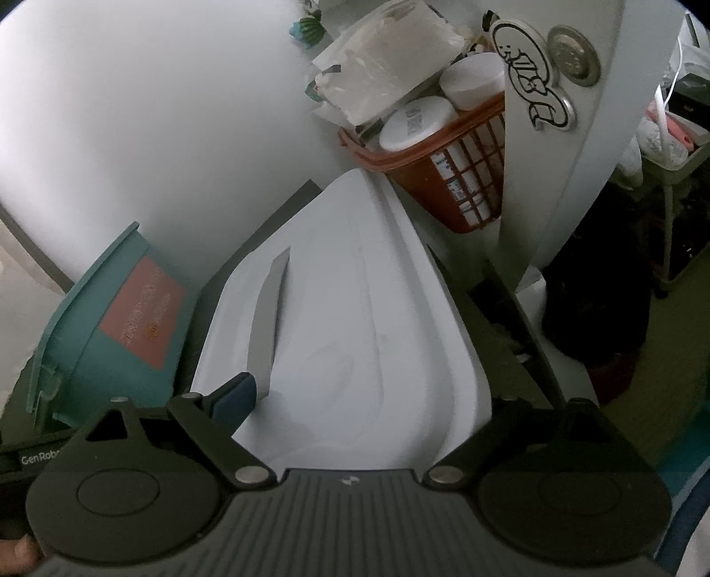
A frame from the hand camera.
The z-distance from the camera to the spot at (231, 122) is 382 millimeters.
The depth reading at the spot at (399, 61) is 151 millimeters.
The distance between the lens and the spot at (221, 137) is 391 millimeters.
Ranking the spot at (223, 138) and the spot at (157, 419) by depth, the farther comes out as the spot at (223, 138).
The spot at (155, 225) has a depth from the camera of 447 millimeters.
